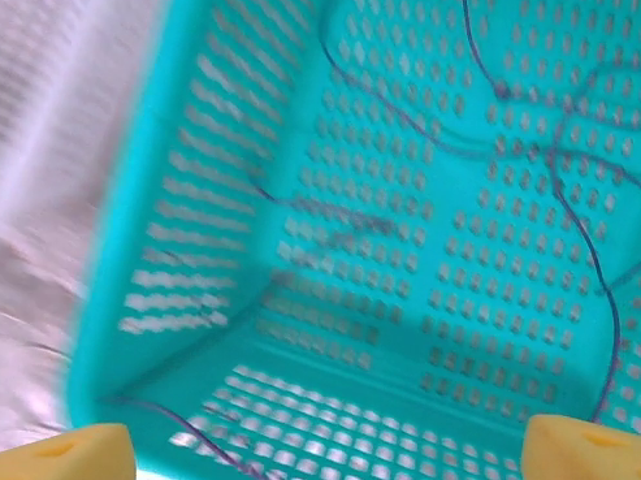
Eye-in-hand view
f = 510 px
Q: Find the left/right offset of the white basket near (27, 30) relative to the tips of the gripper.
A: left by 18.7 centimeters
Q: fingertips to the teal basket near (380, 381) under 50 centimeters? (yes/no)
A: yes
Q: Tell me the up/down offset of the white basket near (27, 30) relative to the end effector's line of sight in the wrist image.
A: up by 6.3 centimeters
Q: Along the direction of approach, how far does the white basket near (27, 30) lie ahead of the tips?
A: 28.0 centimeters
